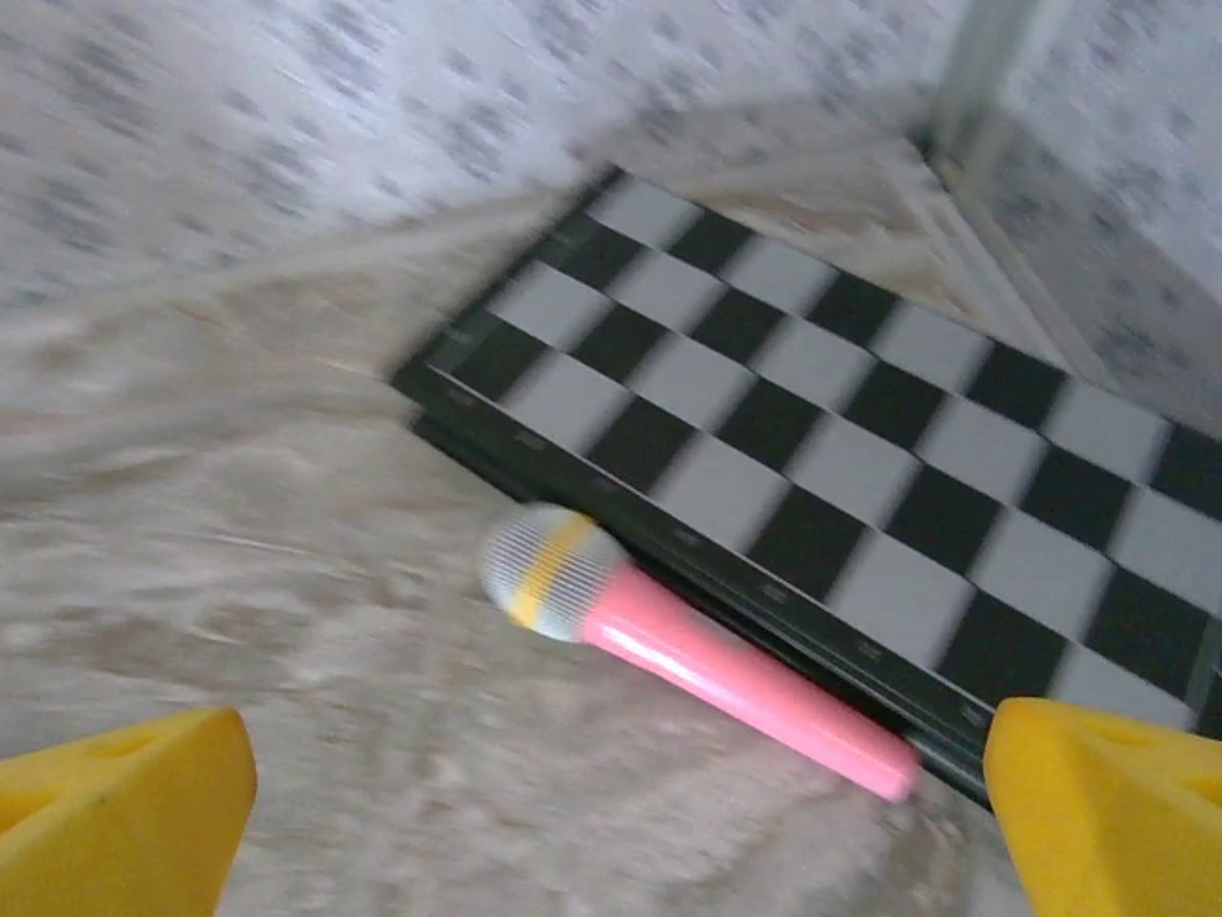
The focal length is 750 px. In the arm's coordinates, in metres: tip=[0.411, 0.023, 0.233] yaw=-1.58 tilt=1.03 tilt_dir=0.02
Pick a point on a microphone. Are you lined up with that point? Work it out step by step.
Microphone: pixel (558, 574)
Spot straight below the gripper: (650, 878)
Offset right in the image ≈ -0.030 m
Offset up in the image ≈ 0.098 m
Image right, in the arm's axes = (cos(yaw), sin(yaw)) = (cos(-1.58), sin(-1.58)) = (-0.009, -1.000)
Image up, in the arm's axes = (-sin(yaw), cos(yaw)) = (1.000, -0.009)
Move = offset right × image right + offset up × image up = -0.030 × (-0.009, -1.000) + 0.098 × (1.000, -0.009) = (0.098, 0.029) m
Goal = tip + move = (0.411, 0.023) + (0.098, 0.029) = (0.509, 0.052) m
Distance to move = √(0.098² + 0.029²) = 0.102 m
Lined up (within 0.02 m)? 0.102 ≥ 0.02, so no
